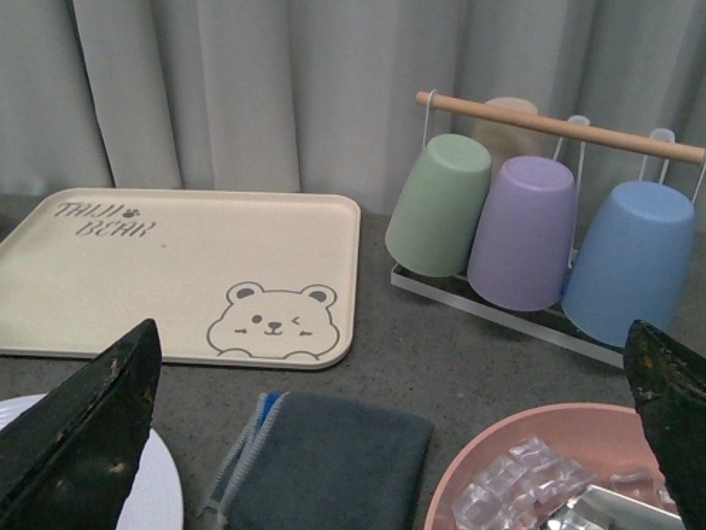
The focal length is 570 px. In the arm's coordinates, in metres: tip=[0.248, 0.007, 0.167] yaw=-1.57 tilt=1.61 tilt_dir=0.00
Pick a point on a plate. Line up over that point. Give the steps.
Plate: at (152, 512)
Where the gripper would land: below the picture
Offset right in the picture ≈ -0.129 m
Offset up in the picture ≈ 0.142 m
Picture right, in the arm's axes = (cos(yaw), sin(yaw)) = (cos(-1.57), sin(-1.57)) = (0.001, -1.000)
Picture up, in the arm's axes = (-sin(yaw), cos(yaw)) = (1.000, 0.001)
Move = offset right * picture right + offset up * picture up = -0.129 * (0.001, -1.000) + 0.142 * (1.000, 0.001) = (0.142, 0.129) m
Target = tip + move = (0.248, 0.007) + (0.142, 0.129) = (0.390, 0.136) m
Length of the move = sqrt(0.142^2 + 0.129^2) = 0.192 m
Lined up already (within 0.02 m)? 0.192 >= 0.02, so no
